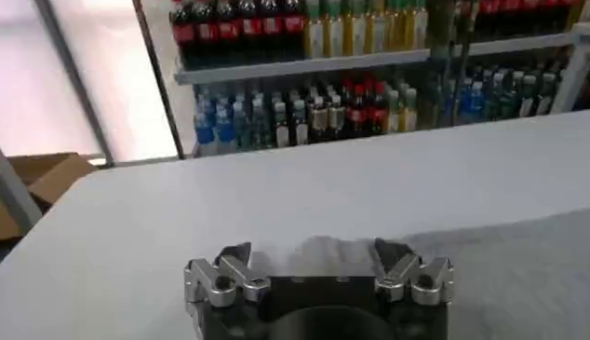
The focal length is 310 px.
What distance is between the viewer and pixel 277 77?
4.237ft

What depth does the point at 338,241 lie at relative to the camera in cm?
23.0

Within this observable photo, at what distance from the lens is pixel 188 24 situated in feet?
3.229

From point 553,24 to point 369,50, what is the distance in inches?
27.57

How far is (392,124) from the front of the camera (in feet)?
3.985

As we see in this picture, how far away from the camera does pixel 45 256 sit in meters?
0.239

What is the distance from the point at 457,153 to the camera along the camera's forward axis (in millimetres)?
327

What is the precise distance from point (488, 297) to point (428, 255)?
41 millimetres

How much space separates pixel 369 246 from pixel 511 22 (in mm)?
1296

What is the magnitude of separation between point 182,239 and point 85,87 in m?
1.822

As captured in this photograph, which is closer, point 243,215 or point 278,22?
point 243,215

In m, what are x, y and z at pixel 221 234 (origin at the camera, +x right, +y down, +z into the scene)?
(-0.059, 0.052, 0.247)

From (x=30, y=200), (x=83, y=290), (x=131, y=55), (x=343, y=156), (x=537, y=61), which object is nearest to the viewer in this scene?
(x=83, y=290)

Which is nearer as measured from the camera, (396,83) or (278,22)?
(278,22)

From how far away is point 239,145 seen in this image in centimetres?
120.1

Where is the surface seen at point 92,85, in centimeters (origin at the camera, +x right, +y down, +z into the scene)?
(-109.6, -45.8, 165.7)

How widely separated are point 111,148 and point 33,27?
0.683 metres

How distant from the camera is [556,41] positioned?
1096 mm

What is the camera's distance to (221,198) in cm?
28.8

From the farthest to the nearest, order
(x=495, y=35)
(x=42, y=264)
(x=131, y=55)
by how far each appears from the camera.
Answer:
(x=131, y=55)
(x=495, y=35)
(x=42, y=264)

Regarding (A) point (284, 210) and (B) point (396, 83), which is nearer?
(A) point (284, 210)

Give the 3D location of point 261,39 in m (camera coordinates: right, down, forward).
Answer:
(-0.114, -0.438, 1.035)

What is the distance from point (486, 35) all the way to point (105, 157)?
202.2cm
